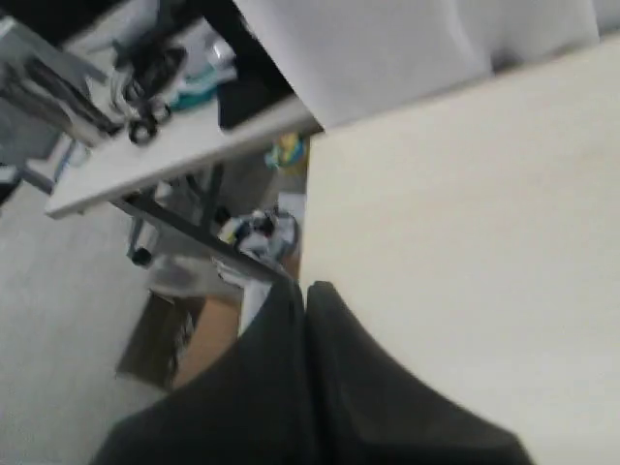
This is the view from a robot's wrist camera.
Which sits further from the lens, the cardboard box @ <160, 338> or the cluttered side bench @ <145, 145>?
the cardboard box

Which sits further from the lens, the point at <541, 441> or the point at <453, 336>?
the point at <453, 336>

Which sits further from the lens, the point at <449, 30> or the point at <275, 319>?
the point at <449, 30>

Which sits further from the lens, the point at <515, 76> or the point at <542, 450>?
the point at <515, 76>

How much distance separates the camera from the point at <549, 416>?
0.277 m

What is the Euclidean distance between the cluttered side bench @ <145, 145> and the cardboard box @ <160, 338>?
0.781 m

What is the distance between the point at <453, 336> and the point at <549, 416>, measured point to point?
0.072 m

